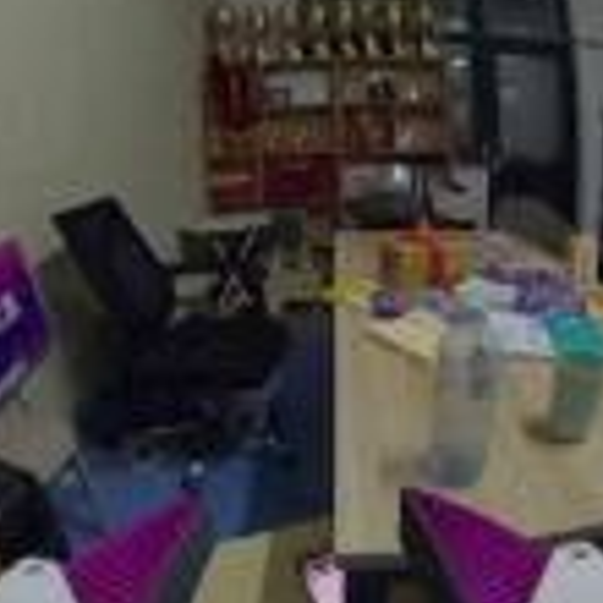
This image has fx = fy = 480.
camera to the pale blue bottle at pixel (x=463, y=413) distance pls
Answer in m. Answer in JSON.
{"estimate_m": 0.45}
camera to pixel (x=583, y=276) distance pls
Answer in m. Answer in JSON.
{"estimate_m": 1.16}
camera to the long wooden table at pixel (x=518, y=457) distance pls
Answer in m. Answer in JSON.
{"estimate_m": 0.52}
camera to pixel (x=479, y=293) distance pls
Answer in m. Answer in JSON.
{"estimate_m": 1.15}
camera to the black office chair at pixel (x=167, y=331) distance pls
Answer in m. Answer in JSON.
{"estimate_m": 1.79}
